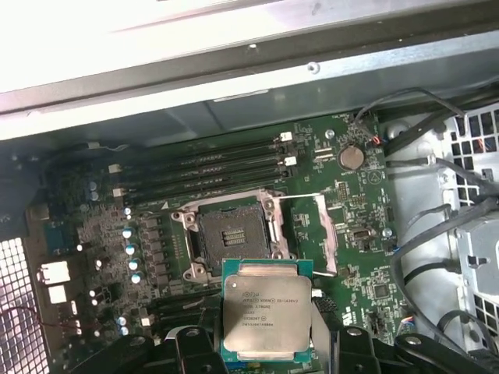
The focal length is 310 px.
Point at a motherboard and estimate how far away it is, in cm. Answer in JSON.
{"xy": [151, 218], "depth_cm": 27.8}
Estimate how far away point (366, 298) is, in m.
0.28
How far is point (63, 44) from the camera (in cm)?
29.6
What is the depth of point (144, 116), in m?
0.18
